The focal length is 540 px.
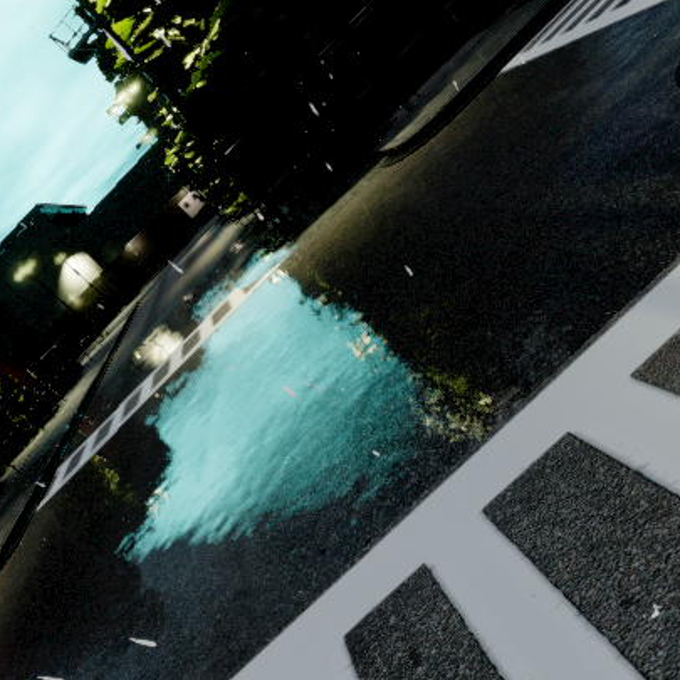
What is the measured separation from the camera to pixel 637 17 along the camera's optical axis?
949 cm

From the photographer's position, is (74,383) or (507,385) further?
(74,383)

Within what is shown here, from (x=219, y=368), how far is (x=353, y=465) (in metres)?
7.34

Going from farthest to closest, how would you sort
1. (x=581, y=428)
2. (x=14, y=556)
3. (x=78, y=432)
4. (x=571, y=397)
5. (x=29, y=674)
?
1. (x=78, y=432)
2. (x=14, y=556)
3. (x=29, y=674)
4. (x=571, y=397)
5. (x=581, y=428)

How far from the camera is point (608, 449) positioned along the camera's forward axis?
145 inches

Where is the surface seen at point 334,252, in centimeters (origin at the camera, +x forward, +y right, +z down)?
(1232, -18, -192)

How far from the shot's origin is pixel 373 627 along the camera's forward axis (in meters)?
3.81

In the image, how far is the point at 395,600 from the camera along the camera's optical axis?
3.87 m

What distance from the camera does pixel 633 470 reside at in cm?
345

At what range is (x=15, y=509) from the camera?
54.8ft

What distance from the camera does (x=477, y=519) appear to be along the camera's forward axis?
12.9 feet

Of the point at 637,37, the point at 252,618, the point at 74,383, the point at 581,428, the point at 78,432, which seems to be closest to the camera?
the point at 581,428

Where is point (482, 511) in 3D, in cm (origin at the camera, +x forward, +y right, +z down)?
(397, 101, 126)

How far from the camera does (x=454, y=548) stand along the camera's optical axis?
3.88 m

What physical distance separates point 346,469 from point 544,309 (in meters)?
2.46

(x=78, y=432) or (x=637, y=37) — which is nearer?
(x=637, y=37)

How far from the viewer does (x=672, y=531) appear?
3.03 meters

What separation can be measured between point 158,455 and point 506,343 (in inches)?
309

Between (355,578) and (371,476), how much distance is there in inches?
43.0

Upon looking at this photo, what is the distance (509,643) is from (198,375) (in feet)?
36.2

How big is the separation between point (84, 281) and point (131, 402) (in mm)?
56945

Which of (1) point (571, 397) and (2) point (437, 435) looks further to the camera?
(2) point (437, 435)

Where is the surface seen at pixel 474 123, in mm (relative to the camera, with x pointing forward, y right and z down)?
(11845, 2689, -4428)
